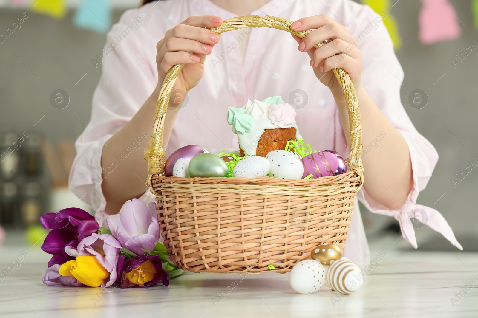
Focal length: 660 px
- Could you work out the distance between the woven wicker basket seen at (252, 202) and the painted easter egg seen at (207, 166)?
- 8.1 cm
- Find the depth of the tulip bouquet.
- 90.9 cm
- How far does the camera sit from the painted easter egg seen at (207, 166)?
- 88.2 cm
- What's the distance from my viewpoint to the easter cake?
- 97.6 cm
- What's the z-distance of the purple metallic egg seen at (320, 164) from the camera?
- 92.3 cm
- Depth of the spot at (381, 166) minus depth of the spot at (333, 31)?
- 15.6 cm
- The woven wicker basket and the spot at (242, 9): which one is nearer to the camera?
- the woven wicker basket
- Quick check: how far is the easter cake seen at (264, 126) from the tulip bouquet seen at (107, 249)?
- 28.7 cm
